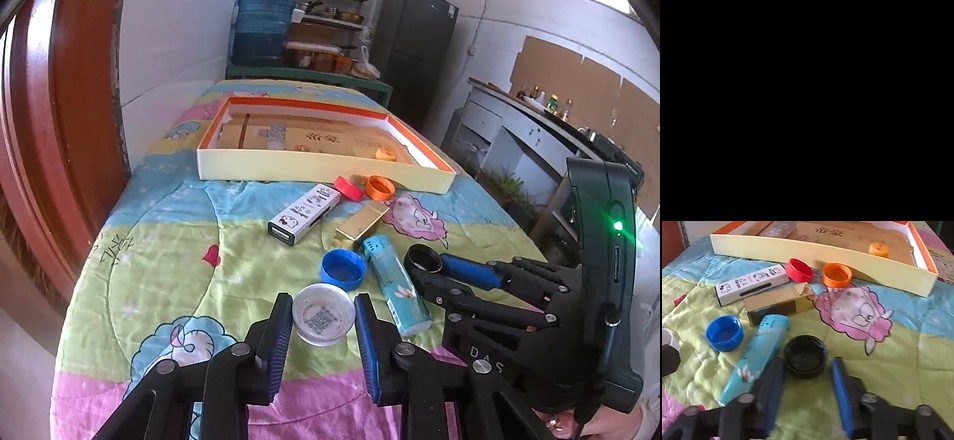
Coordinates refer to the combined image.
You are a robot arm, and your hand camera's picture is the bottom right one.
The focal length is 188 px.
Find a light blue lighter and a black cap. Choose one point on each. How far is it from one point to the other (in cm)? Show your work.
Light blue lighter: pixel (756, 354), depth ≈ 12.4 cm
Black cap: pixel (806, 355), depth ≈ 12.8 cm
Offset across the image ≈ 3.5 cm
Depth offset = 12.8 − 12.4 = 0.4 cm
Distance = √(offset across the image² + depth offset²) = √(3.5² + 0.4²) = 3.5 cm
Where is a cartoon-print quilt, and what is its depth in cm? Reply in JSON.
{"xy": [917, 345], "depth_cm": 14.4}
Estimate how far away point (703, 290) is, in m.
0.18
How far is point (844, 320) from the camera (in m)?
0.16
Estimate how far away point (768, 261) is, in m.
0.23
